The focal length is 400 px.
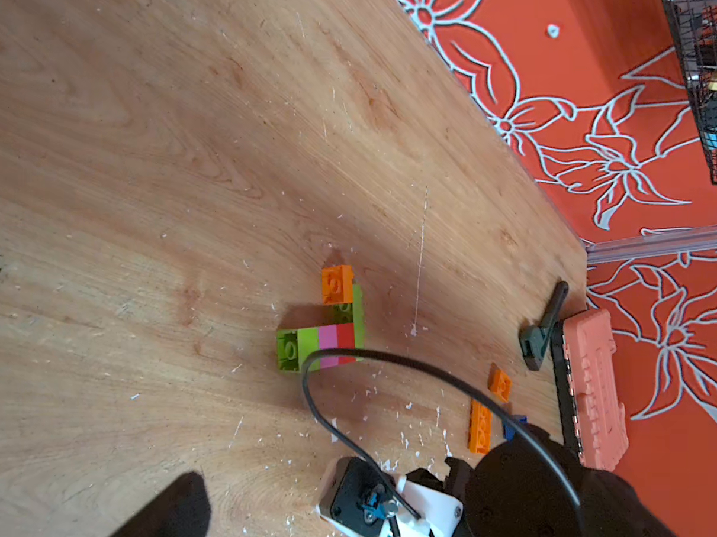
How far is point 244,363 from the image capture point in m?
0.318

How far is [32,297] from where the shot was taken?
242 mm

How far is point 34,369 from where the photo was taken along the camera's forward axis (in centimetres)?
23.8

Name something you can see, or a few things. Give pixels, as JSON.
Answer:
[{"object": "small blue brick", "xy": [507, 434]}]

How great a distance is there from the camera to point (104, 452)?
0.832 ft

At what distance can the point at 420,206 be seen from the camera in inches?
19.29

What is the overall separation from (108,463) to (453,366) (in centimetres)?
36.3

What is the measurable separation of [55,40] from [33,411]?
20.9 cm

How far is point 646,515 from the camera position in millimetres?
71

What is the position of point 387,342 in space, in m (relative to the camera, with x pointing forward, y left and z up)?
(0.424, -0.033, -0.073)

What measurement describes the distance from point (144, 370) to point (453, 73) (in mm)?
569

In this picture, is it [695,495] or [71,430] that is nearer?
[71,430]

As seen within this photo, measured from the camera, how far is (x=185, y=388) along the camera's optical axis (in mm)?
287

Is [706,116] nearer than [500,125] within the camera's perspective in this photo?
Yes

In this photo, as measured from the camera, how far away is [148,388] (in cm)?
27.3

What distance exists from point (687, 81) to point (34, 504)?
0.617 m

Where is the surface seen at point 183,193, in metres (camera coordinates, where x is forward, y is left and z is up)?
(0.303, 0.126, 0.052)

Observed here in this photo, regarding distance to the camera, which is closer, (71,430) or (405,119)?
(71,430)
